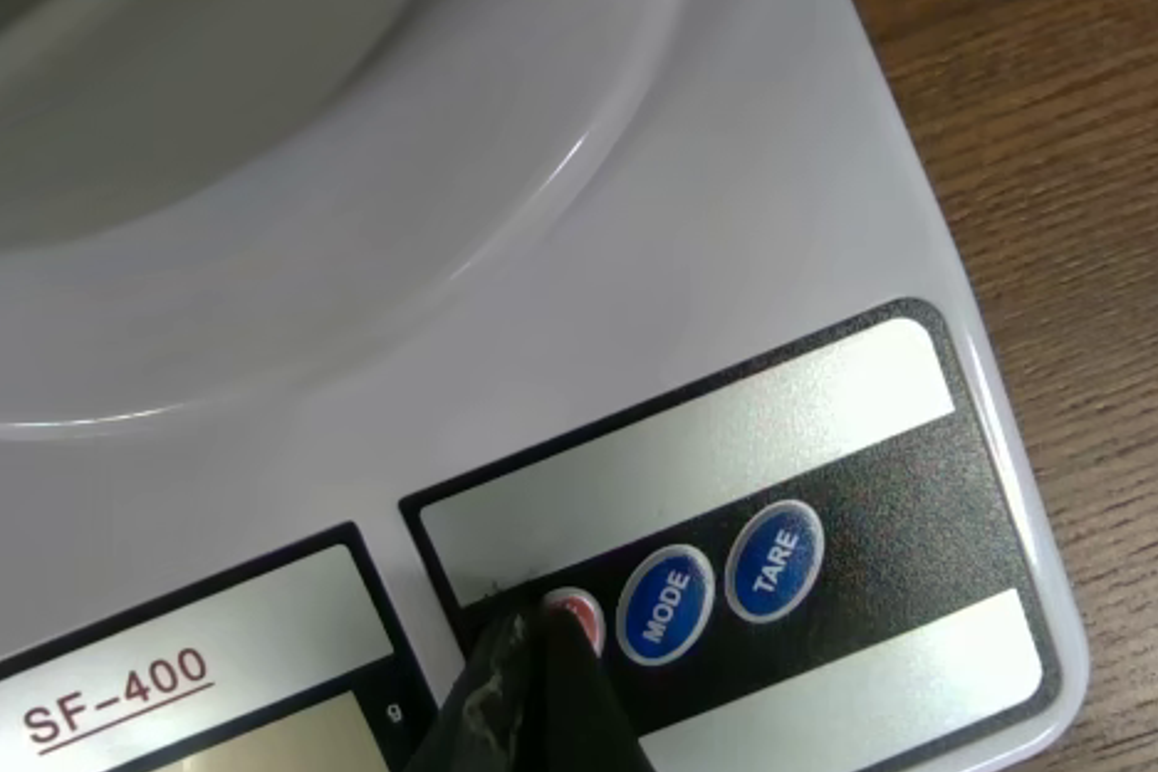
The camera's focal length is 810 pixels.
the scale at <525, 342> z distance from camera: 9.5 centimeters
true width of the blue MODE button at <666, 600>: 1.1 centimeters
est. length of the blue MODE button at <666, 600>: 1.6 centimeters
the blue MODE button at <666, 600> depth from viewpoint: 9.8 centimeters
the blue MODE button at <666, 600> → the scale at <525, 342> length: 3.6 centimeters
